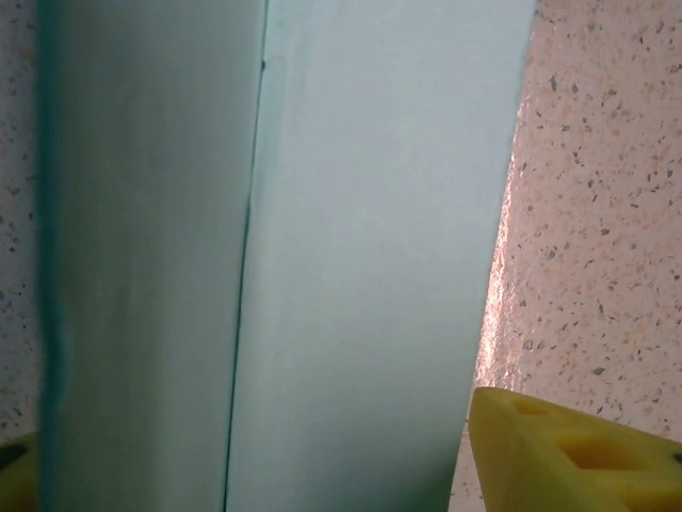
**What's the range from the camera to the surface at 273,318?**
Roughly 2.4 inches

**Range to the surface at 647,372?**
Roughly 7.2 inches

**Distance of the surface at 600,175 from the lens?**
Roughly 6.6 inches

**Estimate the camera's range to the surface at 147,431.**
Roughly 2.3 inches

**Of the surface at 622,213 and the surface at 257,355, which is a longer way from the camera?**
The surface at 622,213

